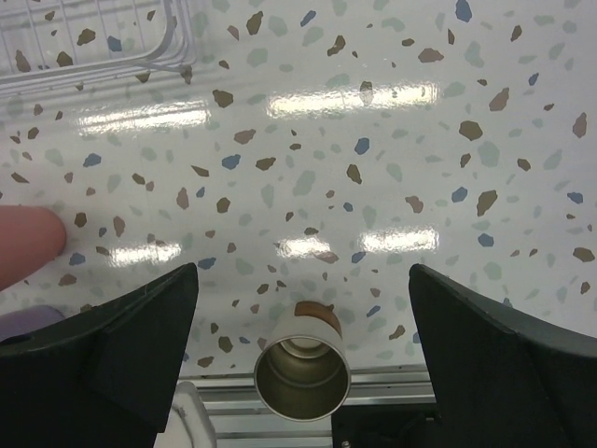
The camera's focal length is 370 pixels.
Q: how far r the fingers from the tan brown-rimmed cup @ 301,366
[A] 0.241m
[B] 0.125m
A: A
Q: how far r the fingers from the dish rack @ 59,42
[A] 0.340m
[B] 0.678m
A: A
